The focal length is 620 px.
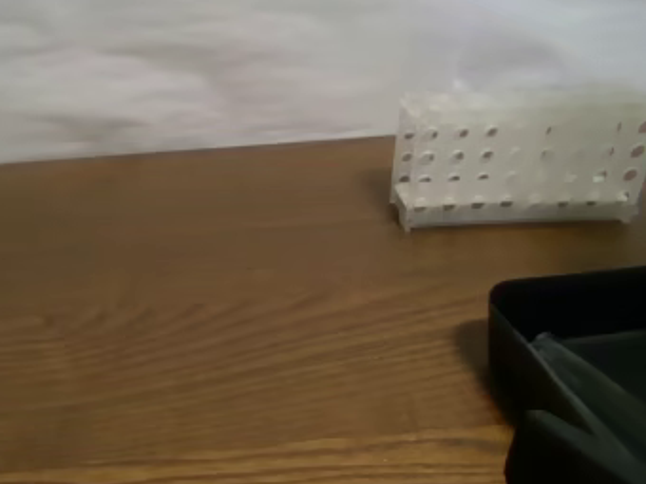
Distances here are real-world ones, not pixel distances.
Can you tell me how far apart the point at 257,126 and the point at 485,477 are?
16.25 inches

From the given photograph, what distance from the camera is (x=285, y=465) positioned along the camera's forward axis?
30.6 centimetres

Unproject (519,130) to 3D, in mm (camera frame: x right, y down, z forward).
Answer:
(139, -82, 476)

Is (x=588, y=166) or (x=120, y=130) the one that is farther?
(x=120, y=130)

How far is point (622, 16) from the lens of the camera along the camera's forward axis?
2.142 feet

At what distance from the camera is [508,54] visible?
0.645m

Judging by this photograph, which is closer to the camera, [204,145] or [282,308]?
[282,308]

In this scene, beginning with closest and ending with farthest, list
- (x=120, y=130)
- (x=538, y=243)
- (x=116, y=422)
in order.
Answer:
(x=116, y=422), (x=538, y=243), (x=120, y=130)

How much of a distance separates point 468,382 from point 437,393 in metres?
0.021

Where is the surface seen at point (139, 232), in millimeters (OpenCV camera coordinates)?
(-148, -7, 480)

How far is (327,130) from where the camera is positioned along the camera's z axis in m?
0.644

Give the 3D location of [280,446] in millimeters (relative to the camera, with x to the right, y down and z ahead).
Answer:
(-23, 103, 315)

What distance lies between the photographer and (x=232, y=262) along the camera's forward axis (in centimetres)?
45.0

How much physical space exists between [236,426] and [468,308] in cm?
17.8

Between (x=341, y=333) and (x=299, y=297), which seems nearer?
(x=341, y=333)

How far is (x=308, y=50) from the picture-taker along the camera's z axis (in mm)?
594

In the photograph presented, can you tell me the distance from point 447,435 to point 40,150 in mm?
468

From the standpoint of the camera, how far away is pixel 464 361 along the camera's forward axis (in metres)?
0.380

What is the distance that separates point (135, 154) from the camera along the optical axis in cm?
60.6

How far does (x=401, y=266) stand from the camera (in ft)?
1.509

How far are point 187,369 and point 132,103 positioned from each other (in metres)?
0.327

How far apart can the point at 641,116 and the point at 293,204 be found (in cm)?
26.2

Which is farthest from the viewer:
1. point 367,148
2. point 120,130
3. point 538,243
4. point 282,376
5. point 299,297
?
point 367,148
